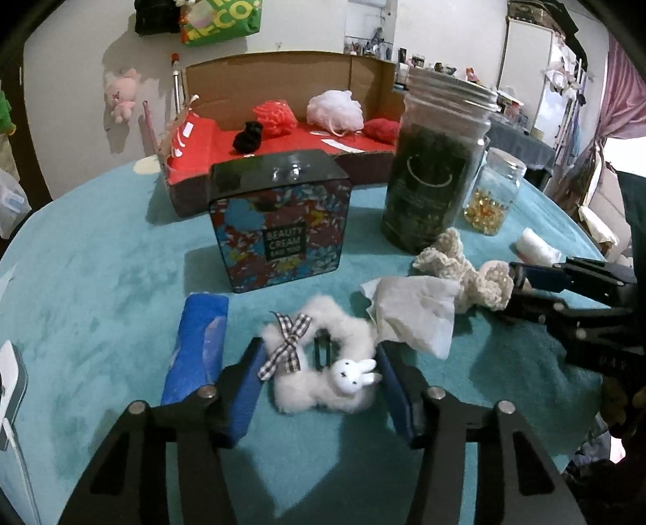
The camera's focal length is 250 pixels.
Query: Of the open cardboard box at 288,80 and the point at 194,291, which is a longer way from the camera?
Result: The open cardboard box at 288,80
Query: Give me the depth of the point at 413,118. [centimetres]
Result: ~12.6 cm
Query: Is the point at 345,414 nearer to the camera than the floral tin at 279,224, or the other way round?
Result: The point at 345,414
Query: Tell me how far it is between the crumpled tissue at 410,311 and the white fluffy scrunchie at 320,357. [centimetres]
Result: ~5.0 cm
